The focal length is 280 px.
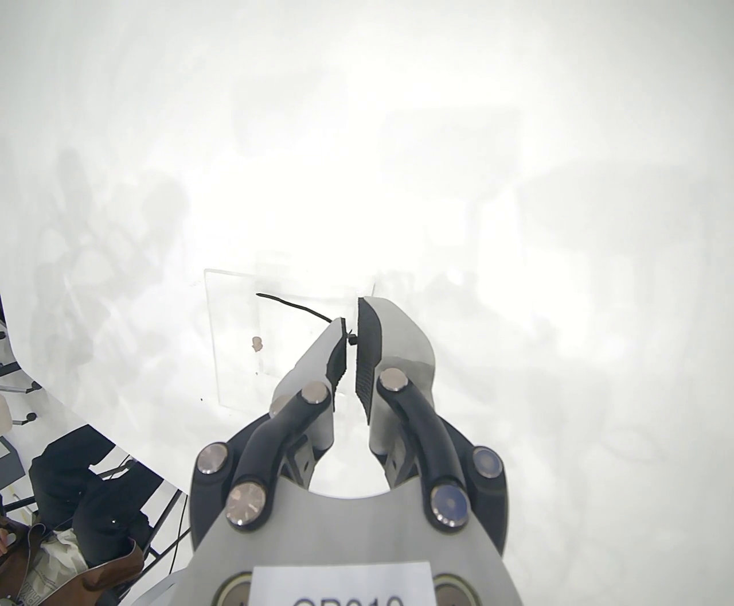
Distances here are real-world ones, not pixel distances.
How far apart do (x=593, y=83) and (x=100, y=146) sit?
33.3 centimetres

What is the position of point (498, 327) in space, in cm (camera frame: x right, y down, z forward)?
(7.8, 1.5, 15.3)

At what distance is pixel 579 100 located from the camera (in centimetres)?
11.4

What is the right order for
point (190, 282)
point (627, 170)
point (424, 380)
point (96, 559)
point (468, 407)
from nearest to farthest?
point (424, 380) < point (627, 170) < point (468, 407) < point (190, 282) < point (96, 559)

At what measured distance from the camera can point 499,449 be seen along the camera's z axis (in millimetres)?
171

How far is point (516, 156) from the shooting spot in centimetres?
12.9

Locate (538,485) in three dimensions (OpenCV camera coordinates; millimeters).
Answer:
(115, 118, 169)

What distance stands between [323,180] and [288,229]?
0.127 feet

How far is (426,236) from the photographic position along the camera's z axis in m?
0.152

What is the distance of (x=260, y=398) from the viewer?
8.81 inches

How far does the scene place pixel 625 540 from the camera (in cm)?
15.8

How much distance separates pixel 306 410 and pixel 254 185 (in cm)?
15.5

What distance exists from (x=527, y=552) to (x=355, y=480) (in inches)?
5.24

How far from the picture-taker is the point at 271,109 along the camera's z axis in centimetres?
16.0

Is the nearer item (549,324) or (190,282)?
(549,324)

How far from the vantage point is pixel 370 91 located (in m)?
0.141

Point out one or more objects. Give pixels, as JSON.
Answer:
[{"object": "small clear plate", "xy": [234, 356]}, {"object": "thin black zip tie", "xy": [292, 304]}]

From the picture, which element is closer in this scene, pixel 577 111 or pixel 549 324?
pixel 577 111
